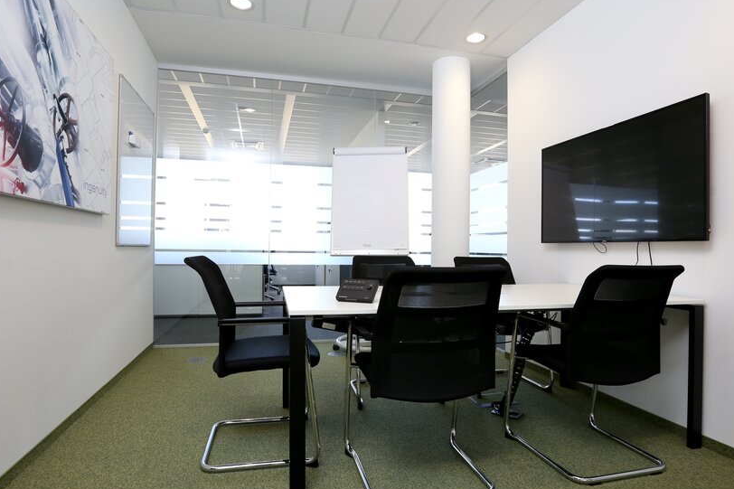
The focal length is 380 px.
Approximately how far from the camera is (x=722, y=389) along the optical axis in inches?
87.2

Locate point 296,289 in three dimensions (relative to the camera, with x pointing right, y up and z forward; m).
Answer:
(-0.48, -0.31, 2.57)

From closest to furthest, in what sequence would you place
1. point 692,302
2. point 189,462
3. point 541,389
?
point 189,462 → point 692,302 → point 541,389

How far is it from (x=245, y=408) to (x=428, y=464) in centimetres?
129

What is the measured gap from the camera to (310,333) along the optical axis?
15.7 feet

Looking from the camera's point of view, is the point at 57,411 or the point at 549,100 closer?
the point at 57,411

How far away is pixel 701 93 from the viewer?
7.68 feet

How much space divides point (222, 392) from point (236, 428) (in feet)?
2.10

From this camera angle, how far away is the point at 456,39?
3.78 meters

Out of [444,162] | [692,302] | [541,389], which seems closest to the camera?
[692,302]

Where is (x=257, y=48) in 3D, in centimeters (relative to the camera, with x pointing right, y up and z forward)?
(-111, 197, 384)

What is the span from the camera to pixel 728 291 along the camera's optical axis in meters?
2.21

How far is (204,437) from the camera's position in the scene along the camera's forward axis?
213 centimetres

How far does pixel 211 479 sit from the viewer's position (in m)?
1.76

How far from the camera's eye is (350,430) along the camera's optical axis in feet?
7.57

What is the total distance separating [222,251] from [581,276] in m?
3.52

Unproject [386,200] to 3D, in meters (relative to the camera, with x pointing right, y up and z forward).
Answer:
(0.21, 0.50, 4.37)

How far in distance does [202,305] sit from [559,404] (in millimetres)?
3535

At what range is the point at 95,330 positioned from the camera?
254cm

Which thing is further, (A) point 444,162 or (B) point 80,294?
(A) point 444,162

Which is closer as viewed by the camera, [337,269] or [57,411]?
[57,411]

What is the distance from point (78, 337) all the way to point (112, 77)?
1924 mm

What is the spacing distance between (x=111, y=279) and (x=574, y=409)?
3515 millimetres
